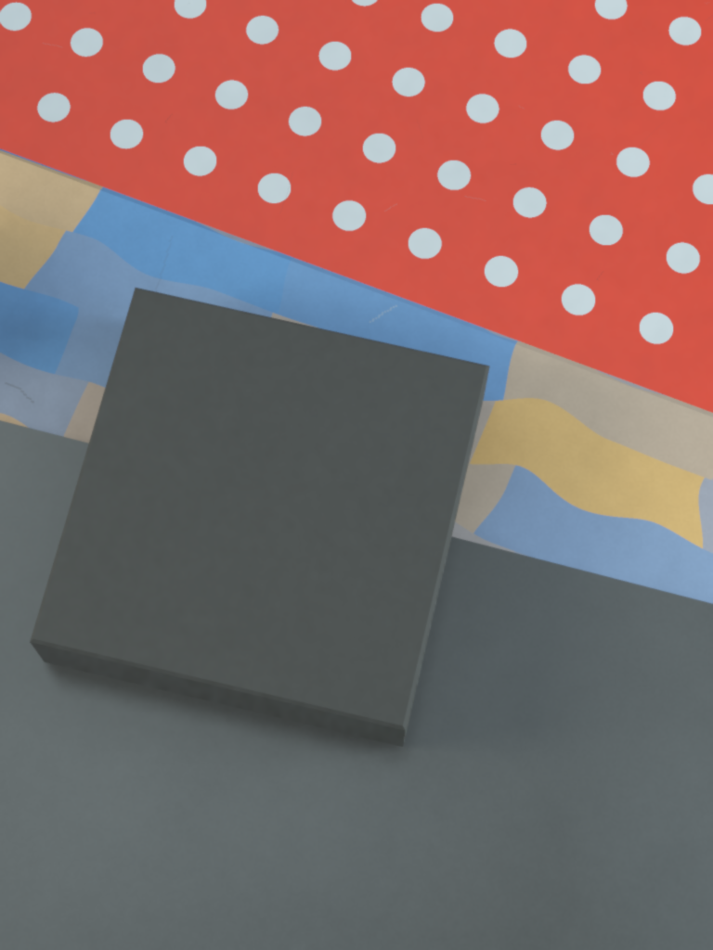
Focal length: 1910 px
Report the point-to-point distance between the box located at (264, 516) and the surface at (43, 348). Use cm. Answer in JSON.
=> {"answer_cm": 8.4}
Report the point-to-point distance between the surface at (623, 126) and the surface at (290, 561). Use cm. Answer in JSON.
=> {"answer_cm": 98.4}
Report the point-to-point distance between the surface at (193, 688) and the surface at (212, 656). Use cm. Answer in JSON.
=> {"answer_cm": 1.4}
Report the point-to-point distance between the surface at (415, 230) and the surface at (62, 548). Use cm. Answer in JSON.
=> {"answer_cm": 92.3}
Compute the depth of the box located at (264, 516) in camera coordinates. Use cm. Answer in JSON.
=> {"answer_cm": 46.0}
